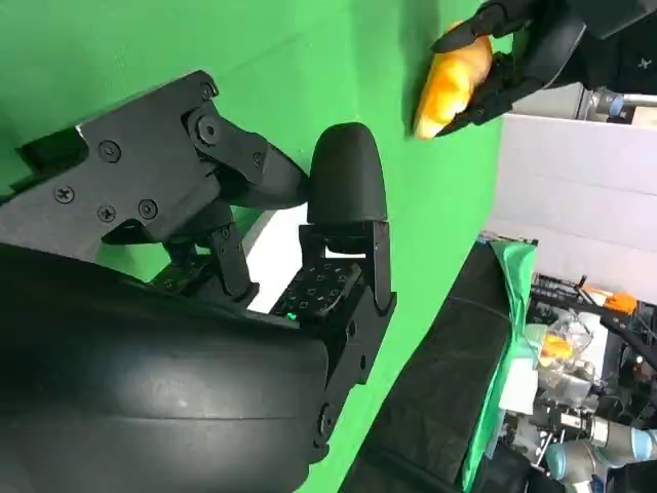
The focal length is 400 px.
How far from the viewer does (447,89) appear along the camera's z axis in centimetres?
35.7

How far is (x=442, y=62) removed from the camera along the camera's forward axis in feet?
1.165

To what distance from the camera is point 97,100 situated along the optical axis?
0.157 m

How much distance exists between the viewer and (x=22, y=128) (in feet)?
0.458

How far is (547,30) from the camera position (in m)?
0.303

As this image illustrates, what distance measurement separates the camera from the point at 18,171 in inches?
5.61

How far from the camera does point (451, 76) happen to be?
0.352 metres
